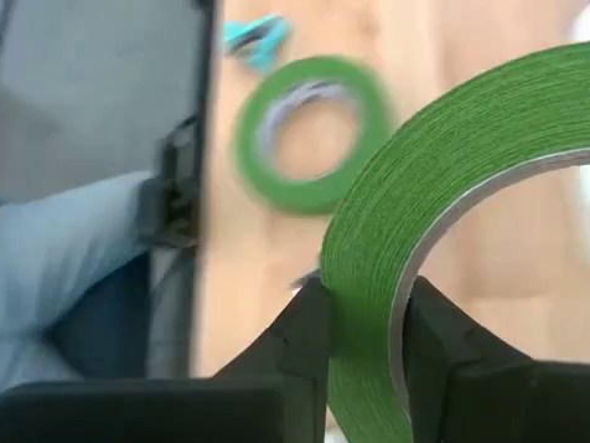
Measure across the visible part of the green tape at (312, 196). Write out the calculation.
Actual size ≈ 11.9 cm
Edge pixels: (260, 193), (358, 65)
Apparent size = sqrt((358 - 260)^2 + (193 - 65)^2) = 161 px
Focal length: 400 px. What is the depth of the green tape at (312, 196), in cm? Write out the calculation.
Distance from the camera = focal length * actual size / apparent size = 400 * 11.9 / 161 = 29.6 cm
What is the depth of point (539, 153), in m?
0.073
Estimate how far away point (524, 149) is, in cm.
7.4
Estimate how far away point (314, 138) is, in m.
0.320
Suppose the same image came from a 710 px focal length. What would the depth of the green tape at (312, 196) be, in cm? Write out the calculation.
Distance from the camera = focal length * actual size / apparent size = 710 * 11.9 / 161 = 52.5 cm
